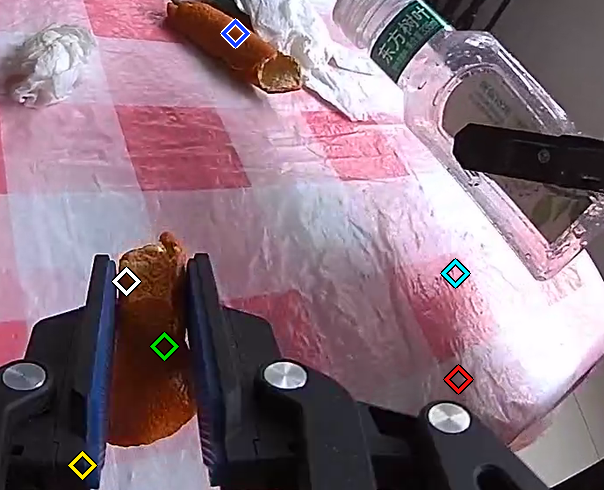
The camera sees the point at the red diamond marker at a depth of 244 mm.
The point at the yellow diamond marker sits 64 mm from the camera.
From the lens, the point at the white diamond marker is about 115 mm away.
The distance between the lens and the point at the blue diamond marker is 287 mm.
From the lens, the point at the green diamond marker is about 111 mm away.
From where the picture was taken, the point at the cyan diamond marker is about 285 mm away.
